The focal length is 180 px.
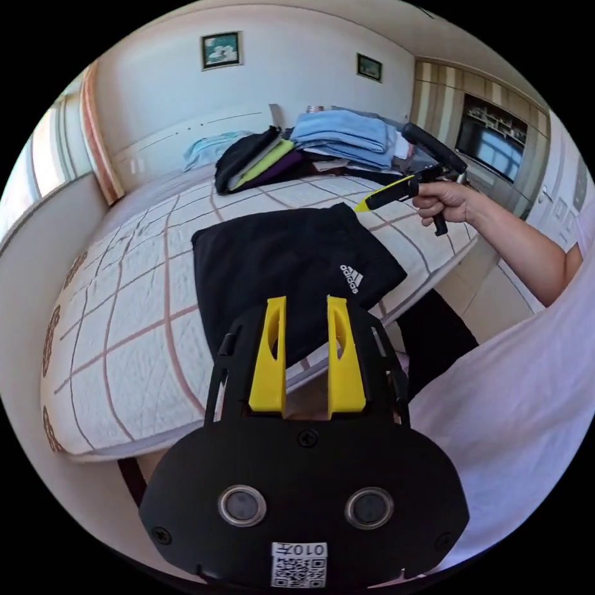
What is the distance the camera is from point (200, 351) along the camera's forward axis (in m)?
0.308

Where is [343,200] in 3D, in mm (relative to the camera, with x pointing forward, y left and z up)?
(639, -183, 384)

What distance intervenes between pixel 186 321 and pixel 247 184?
0.749 metres

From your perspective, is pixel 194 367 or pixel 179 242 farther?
pixel 179 242

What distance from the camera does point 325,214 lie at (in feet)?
1.375

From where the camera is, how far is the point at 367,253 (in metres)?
0.367

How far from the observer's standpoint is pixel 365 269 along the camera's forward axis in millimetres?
351

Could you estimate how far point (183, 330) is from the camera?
1.074ft

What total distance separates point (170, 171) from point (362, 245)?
2745 mm

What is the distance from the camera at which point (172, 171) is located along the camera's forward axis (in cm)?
162.4

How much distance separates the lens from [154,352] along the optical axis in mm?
297

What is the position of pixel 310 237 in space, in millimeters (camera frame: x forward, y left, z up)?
(395, -30, 137)

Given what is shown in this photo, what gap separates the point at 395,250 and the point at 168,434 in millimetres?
756

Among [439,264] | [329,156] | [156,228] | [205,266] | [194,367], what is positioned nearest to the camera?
[194,367]

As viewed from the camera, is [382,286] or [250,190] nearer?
[382,286]

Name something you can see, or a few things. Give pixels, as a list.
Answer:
- bed (132, 308)

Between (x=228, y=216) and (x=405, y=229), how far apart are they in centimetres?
64.5

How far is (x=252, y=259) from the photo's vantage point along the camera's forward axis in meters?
0.360
